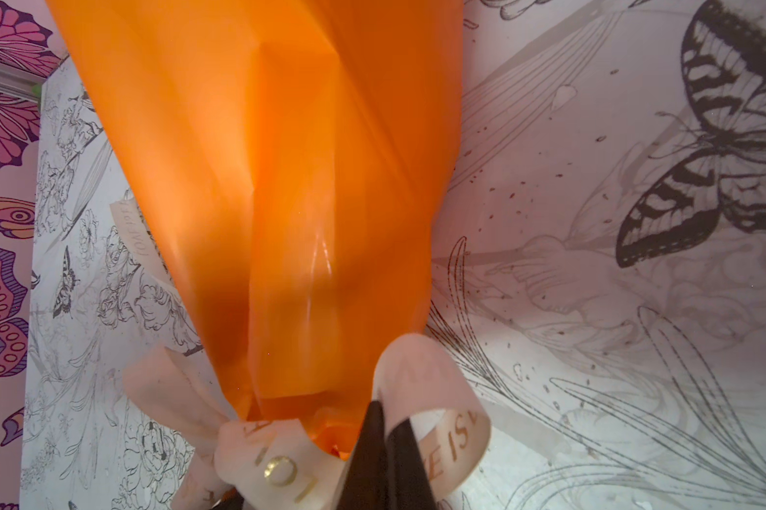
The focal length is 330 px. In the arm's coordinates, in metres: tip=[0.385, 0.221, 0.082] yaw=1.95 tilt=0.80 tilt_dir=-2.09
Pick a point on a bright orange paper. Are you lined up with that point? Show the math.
Bright orange paper: pixel (270, 66)
Spot straight below the gripper: (461, 364)
Error right in the picture ≈ -0.017 m
Error up in the picture ≈ 0.092 m
Picture right, in the arm's axes = (cos(yaw), sin(yaw)) = (cos(1.95), sin(1.95)) = (-0.370, 0.929)
Picture up, in the arm's axes = (-sin(yaw), cos(yaw)) = (-0.929, -0.370)
Move = error right * picture right + error up * picture up = -0.017 * (-0.370, 0.929) + 0.092 * (-0.929, -0.370) = (-0.079, -0.050) m
Target = tip + move = (0.385, 0.221) + (-0.079, -0.050) = (0.306, 0.171) m
Distance to move = sqrt((-0.079)^2 + (-0.050)^2) = 0.093 m
Lined up (within 0.02 m)? 0.093 >= 0.02, so no
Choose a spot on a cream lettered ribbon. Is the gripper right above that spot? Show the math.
Cream lettered ribbon: pixel (257, 457)
Spot straight below the gripper: (461, 364)
Error right in the picture ≈ -0.035 m
Error up in the picture ≈ -0.013 m
Picture right, in the arm's axes = (cos(yaw), sin(yaw)) = (cos(1.95), sin(1.95)) = (-0.370, 0.929)
Picture up, in the arm's axes = (-sin(yaw), cos(yaw)) = (-0.929, -0.370)
Move = error right * picture right + error up * picture up = -0.035 * (-0.370, 0.929) + (-0.013) * (-0.929, -0.370) = (0.025, -0.028) m
Target = tip + move = (0.385, 0.221) + (0.025, -0.028) = (0.410, 0.193) m
Distance to move = sqrt(0.025^2 + (-0.028)^2) = 0.038 m
Lined up (within 0.02 m)? 0.038 >= 0.02, so no
